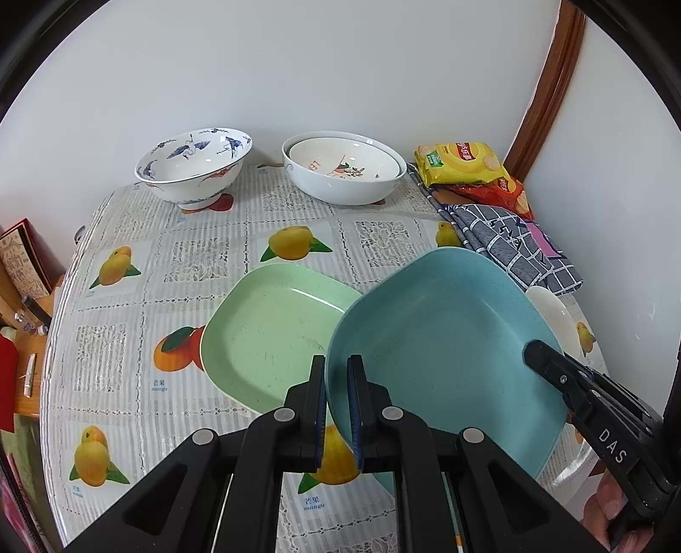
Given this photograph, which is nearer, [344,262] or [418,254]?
[344,262]

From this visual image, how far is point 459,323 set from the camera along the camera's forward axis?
6.09 inches

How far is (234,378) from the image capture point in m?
0.20

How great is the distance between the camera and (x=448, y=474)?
5.8 centimetres

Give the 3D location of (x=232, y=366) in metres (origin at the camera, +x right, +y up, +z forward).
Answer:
(-0.095, -0.078, 0.207)

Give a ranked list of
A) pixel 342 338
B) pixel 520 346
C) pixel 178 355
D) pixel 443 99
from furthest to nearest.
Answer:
1. pixel 443 99
2. pixel 178 355
3. pixel 520 346
4. pixel 342 338

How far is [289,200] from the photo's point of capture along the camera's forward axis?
382mm

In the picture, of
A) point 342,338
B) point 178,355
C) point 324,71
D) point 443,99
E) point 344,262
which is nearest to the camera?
point 342,338

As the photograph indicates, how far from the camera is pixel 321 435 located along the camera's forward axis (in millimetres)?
69

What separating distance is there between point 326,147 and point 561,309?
0.47m

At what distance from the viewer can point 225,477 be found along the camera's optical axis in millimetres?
55

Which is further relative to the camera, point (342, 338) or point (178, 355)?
point (178, 355)

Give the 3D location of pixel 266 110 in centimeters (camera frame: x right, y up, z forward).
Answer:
(-12.7, 29.6, 38.4)

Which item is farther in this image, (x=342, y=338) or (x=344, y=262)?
(x=344, y=262)

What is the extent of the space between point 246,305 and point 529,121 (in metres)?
0.78

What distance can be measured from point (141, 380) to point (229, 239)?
7.89 inches

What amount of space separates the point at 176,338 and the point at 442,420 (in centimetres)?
24.3

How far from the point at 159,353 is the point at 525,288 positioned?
0.44 metres

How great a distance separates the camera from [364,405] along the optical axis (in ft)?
0.26

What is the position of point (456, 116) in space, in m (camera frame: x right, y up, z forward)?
(0.262, 0.369, 0.475)

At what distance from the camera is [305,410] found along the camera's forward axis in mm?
78

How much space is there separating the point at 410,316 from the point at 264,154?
0.43 m

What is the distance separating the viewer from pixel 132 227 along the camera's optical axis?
11.83 inches
